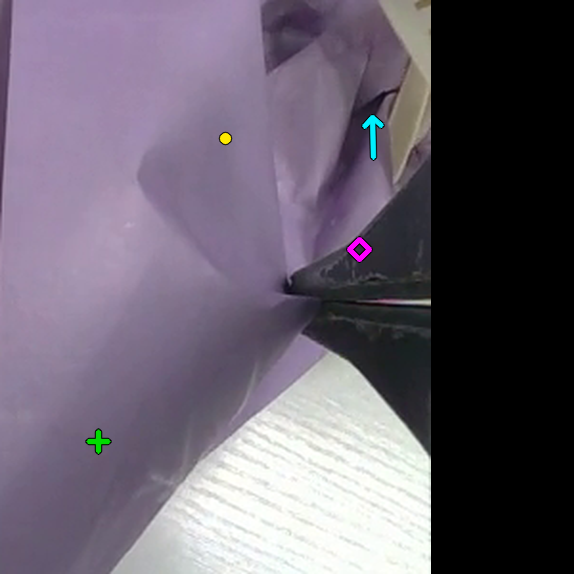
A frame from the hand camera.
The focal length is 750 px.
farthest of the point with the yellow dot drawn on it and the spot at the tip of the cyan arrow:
The spot at the tip of the cyan arrow.
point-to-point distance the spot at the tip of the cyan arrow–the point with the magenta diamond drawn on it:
9.9 centimetres.
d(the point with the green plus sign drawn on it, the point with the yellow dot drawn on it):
6.7 centimetres.
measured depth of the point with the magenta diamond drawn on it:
10.7 centimetres.
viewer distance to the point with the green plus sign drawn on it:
13.1 centimetres.
